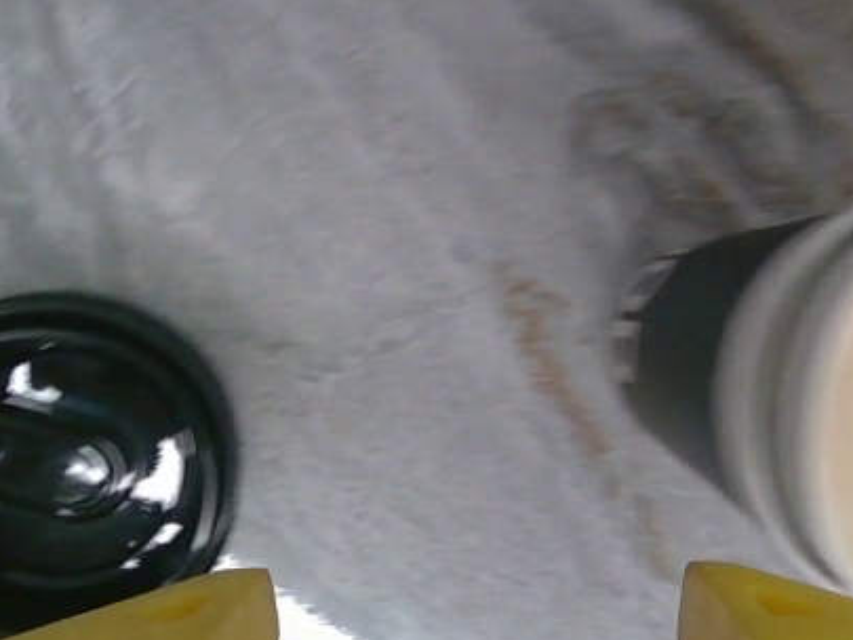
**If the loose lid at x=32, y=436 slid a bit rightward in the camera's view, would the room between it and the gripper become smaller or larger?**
smaller

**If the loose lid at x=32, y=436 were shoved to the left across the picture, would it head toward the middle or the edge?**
the edge

